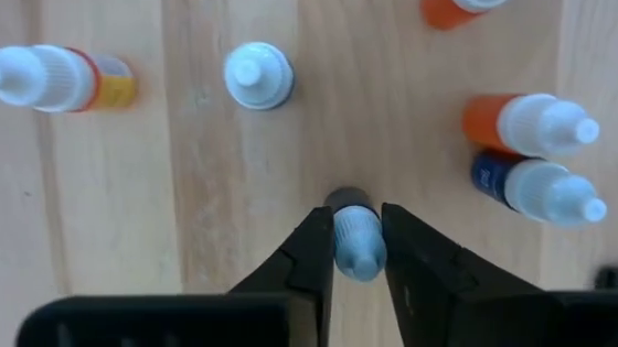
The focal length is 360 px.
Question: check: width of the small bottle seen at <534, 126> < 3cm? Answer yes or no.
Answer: Yes.

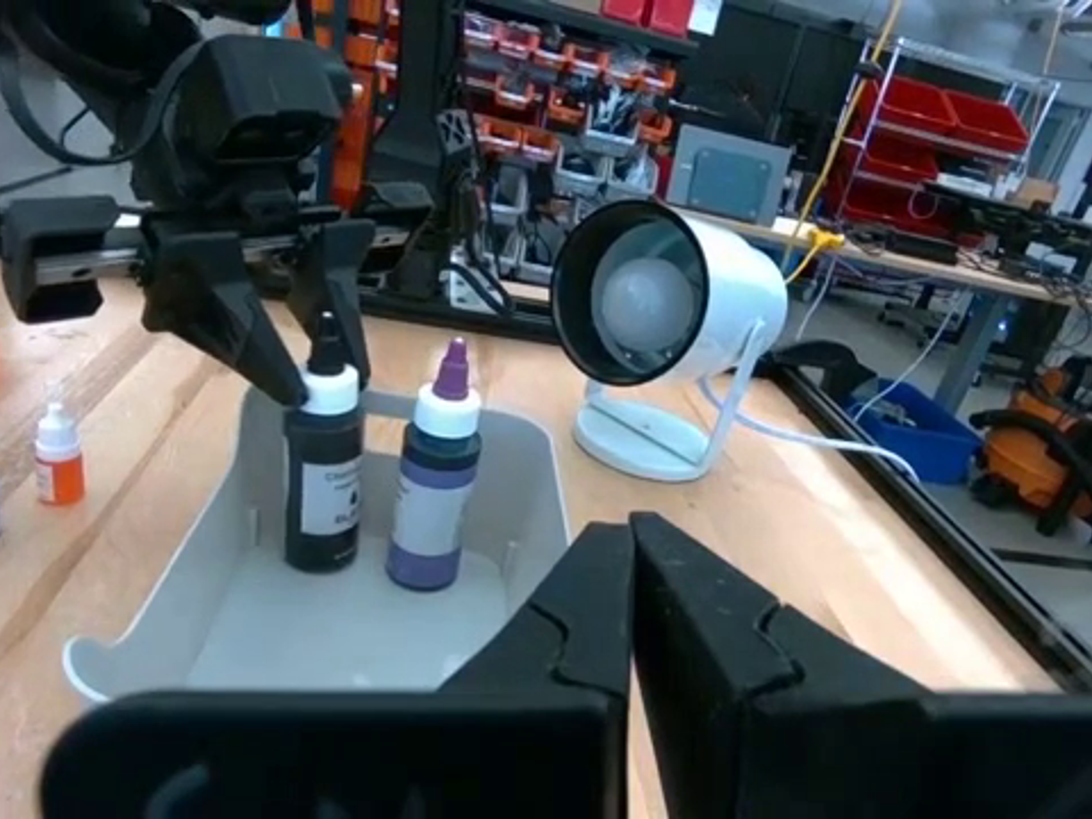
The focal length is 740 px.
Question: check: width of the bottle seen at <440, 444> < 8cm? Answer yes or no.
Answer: Yes.

